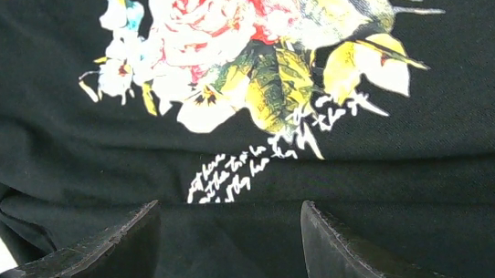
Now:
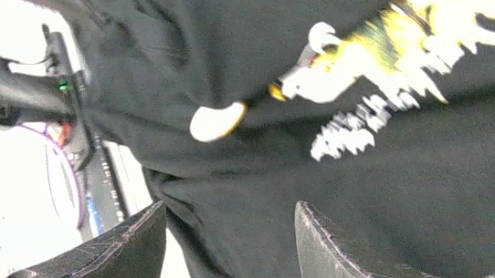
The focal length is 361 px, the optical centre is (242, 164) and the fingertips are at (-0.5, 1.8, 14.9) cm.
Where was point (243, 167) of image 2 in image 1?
[107, 195]
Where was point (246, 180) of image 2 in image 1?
[110, 213]
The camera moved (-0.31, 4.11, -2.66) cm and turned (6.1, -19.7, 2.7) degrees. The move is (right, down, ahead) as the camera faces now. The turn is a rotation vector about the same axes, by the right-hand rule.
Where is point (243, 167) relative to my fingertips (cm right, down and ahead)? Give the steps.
Match in image 1: (107, 195)
Lens distortion: small
Without the rotation = (107, 195) rotated by (-6.1, 19.7, -2.7) degrees = (238, 235)
Parallax in y = 235 − 167 = 68 px
Pixels from centre = 235 − 164 = 71 px
Depth = (focal length × move down − pixels from centre × move ahead) ÷ parallax = (361 × 4.11 − 71 × (-2.66)) ÷ 68 = (1483.71 − (-188.86)) ÷ 68 = 1672.57 ÷ 68 = 24.6 cm
Right of the camera = (x − centre x) × depth ÷ focal length = (243 − 242) × 24.6 ÷ 361 = 0.1 cm
Down from the camera = (y − centre y) × depth ÷ focal length = (167 − 164) × 24.6 ÷ 361 = 0.2 cm
Offset = (right, down, depth) − fingertips = (0.1, 0.2, 24.6) − (-0.5, 1.8, 14.9) = (0.6, -1.6, 9.7) cm
Between the fingers? no
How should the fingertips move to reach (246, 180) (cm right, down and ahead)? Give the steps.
Match in image 1: (110, 213)
Lens distortion: small
Without the rotation = (110, 213) rotated by (-6.1, 19.7, -2.7) degrees = (242, 252)
Parallax in y = 252 − 180 = 72 px
Pixels from centre = 252 − 164 = 88 px
Depth = (focal length × move down − pixels from centre × move ahead) ÷ parallax = (361 × 4.11 − 88 × (-2.66)) ÷ 72 = (1483.71 − (-234.08)) ÷ 72 = 1717.79 ÷ 72 = 23.9 cm
Right of the camera = (x − centre x) × depth ÷ focal length = (246 − 242) × 23.9 ÷ 361 = 0.3 cm
Down from the camera = (y − centre y) × depth ÷ focal length = (180 − 164) × 23.9 ÷ 361 = 1.1 cm
Offset = (right, down, depth) − fingertips = (0.3, 1.1, 23.9) − (-0.5, 1.8, 14.9) = (0.8, -0.7, 9.0) cm
Between the fingers? no
